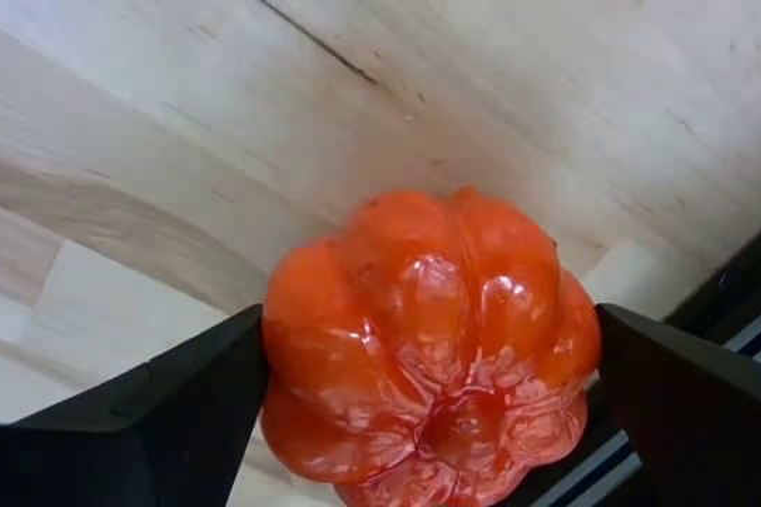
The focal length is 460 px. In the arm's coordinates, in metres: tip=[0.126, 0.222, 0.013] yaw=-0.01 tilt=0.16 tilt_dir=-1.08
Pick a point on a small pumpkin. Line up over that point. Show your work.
Small pumpkin: pixel (427, 344)
Spot straight below the gripper: (446, 329)
Offset right in the image ≈ -0.008 m
Offset up in the image ≈ 0.016 m (as if seen from straight overhead; perspective puts the point's pixel below the landing spot)
Image right, in the arm's axes = (cos(yaw), sin(yaw)) = (cos(-0.01), sin(-0.01)) = (1.000, -0.010)
Image up, in the arm's axes = (-sin(yaw), cos(yaw)) = (0.010, 1.000)
Move = offset right × image right + offset up × image up = -0.008 × (1.000, -0.010) + 0.016 × (0.010, 1.000) = (-0.008, 0.016) m
Goal = tip + move = (0.126, 0.222) + (-0.008, 0.016) = (0.118, 0.238) m
Length of the move = √((-0.008)² + 0.016²) = 0.018 m
Lined up to begin with (within 0.02 m)? 0.018 < 0.02, so yes
